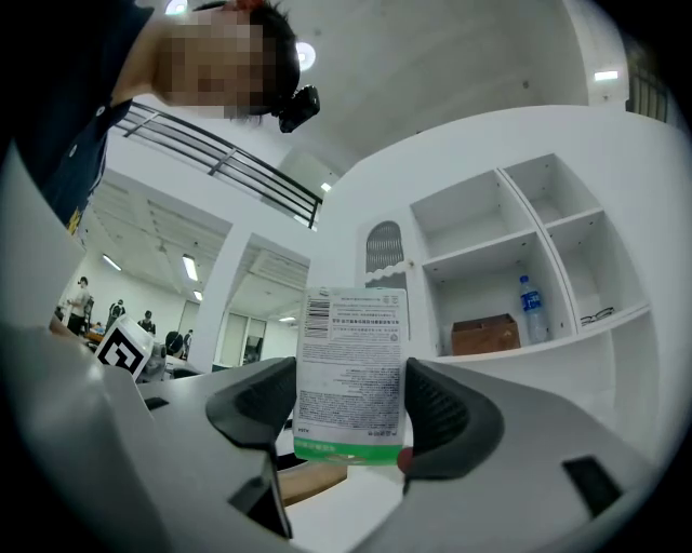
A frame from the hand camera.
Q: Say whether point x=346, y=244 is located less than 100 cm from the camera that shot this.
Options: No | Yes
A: No
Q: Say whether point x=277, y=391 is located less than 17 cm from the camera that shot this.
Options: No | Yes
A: Yes
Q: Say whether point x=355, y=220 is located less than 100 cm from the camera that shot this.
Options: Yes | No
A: No
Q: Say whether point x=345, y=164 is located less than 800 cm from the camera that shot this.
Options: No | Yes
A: Yes
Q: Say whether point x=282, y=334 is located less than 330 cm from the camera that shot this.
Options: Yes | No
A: No
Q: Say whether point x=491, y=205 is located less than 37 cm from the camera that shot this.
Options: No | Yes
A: No
